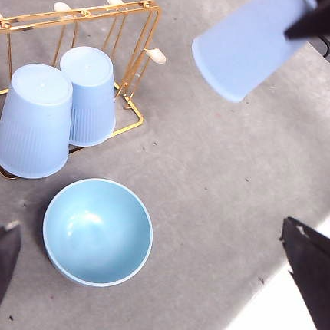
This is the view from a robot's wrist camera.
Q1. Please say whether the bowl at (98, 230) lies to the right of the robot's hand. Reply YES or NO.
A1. NO.

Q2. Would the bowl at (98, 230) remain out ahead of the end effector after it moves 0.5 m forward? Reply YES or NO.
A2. NO.

